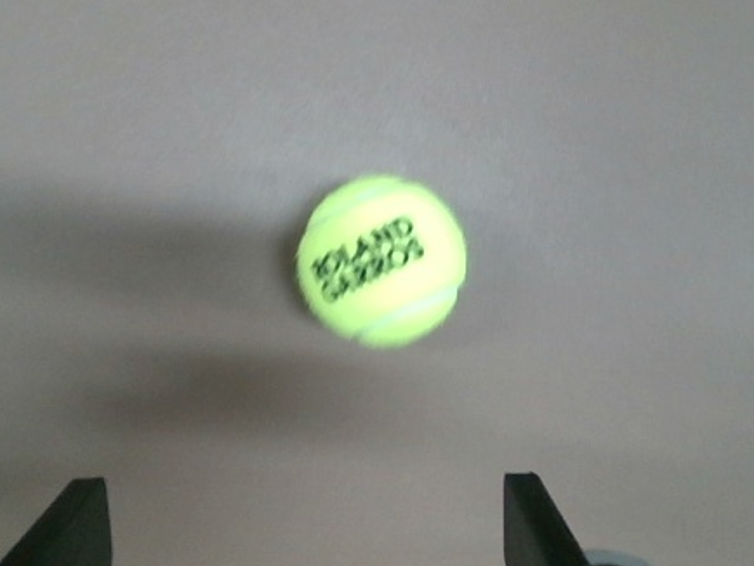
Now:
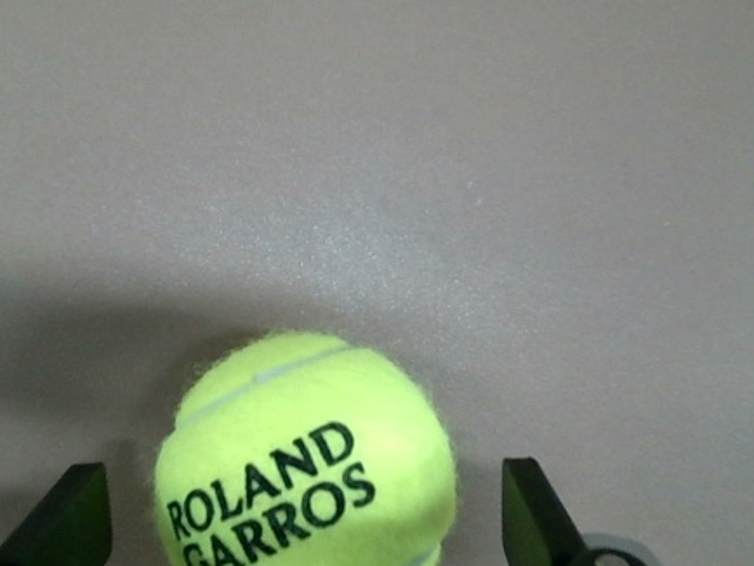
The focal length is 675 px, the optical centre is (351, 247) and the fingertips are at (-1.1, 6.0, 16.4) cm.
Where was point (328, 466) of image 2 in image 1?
[400, 239]
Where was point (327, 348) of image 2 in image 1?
[396, 182]
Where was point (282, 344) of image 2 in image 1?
[369, 182]
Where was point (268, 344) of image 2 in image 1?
[361, 183]
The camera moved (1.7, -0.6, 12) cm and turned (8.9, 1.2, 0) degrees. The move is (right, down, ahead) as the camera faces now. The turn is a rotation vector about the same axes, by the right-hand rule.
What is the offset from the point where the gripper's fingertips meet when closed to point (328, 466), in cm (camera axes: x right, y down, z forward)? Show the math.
Same point in image 1: (400, 239)
Lens distortion: small
Corrected for the turn = (400, 239) rotated by (-8.9, -1.2, 0) degrees = (386, 344)
Shift in y = 344 - 466 = -122 px
Pixels from centre = 344 - 247 = 97 px
Depth = (focal length · move down - pixels from centre · move ahead) / shift = (675 · (-0.6) - 97 · 12) / (-122) = (-405 - 1164) / (-122) = -1569 / (-122) = 12.9 cm
Right of the camera = (x - centre x) · depth / focal length = (328 - 351) · 12.9 / 675 = -0.4 cm
Down from the camera = (y - centre y) · depth / focal length = (466 - 247) · 12.9 / 675 = 4.2 cm
Offset = (right, down, depth) - fingertips = (-0.4, 4.2, 12.9) - (-1.1, 6.0, 16.4) = (0.7, -1.8, -3.5) cm
Would closing now pinch that exact spot? no
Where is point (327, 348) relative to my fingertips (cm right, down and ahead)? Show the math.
Same point in image 1: (396, 182)
Lens distortion: small
Corrected for the turn = (396, 182) rotated by (-8.9, -1.2, 0) degrees = (382, 287)
Shift in y = 287 - 348 = -61 px
Pixels from centre = 287 - 247 = 40 px
Depth = (focal length · move down - pixels from centre · move ahead) / shift = (675 · (-0.6) - 40 · 12) / (-61) = (-405 - 480) / (-61) = -885 / (-61) = 14.5 cm
Right of the camera = (x - centre x) · depth / focal length = (327 - 351) · 14.5 / 675 = -0.5 cm
Down from the camera = (y - centre y) · depth / focal length = (348 - 247) · 14.5 / 675 = 2.2 cm
Offset = (right, down, depth) - fingertips = (-0.5, 2.2, 14.5) - (-1.1, 6.0, 16.4) = (0.6, -3.8, -1.9) cm
Would closing now pinch that exact spot? no
